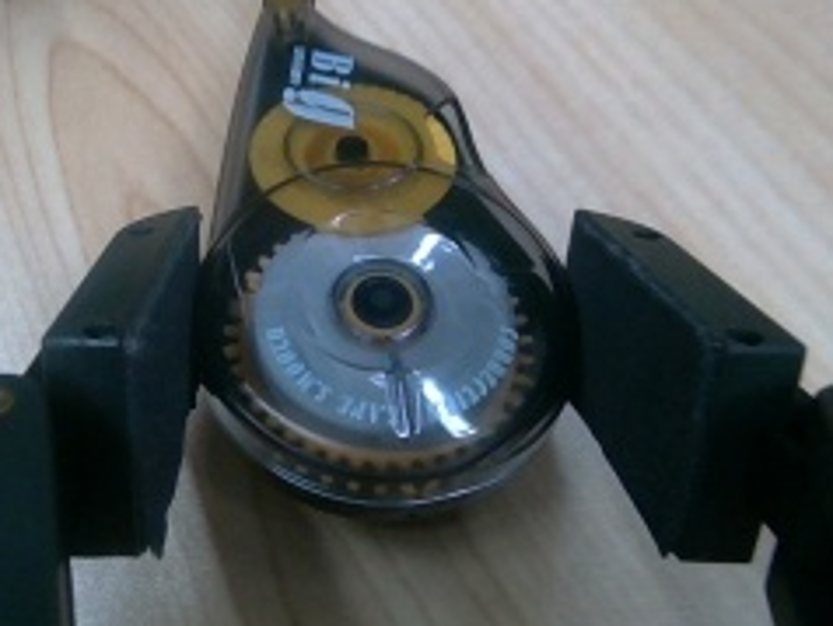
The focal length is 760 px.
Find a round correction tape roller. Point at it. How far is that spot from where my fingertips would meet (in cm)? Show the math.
Where the fingertips would meet: pixel (367, 281), depth ≈ 11.2 cm
Round correction tape roller: pixel (386, 333), depth ≈ 8.5 cm
Ahead = object depth − fingertip depth = 8.5 − 11.2 = -2.7 cm
Right of the fingertips ≈ 0.0 cm
Down from the fingertips ≈ 0.4 cm
Total distance = √(ahead² + right² + down²) = √((-2.7)² + 0.0² + 0.4²) = 2.7 cm
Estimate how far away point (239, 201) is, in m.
0.10
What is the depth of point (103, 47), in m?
0.15
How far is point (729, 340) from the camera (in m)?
0.07
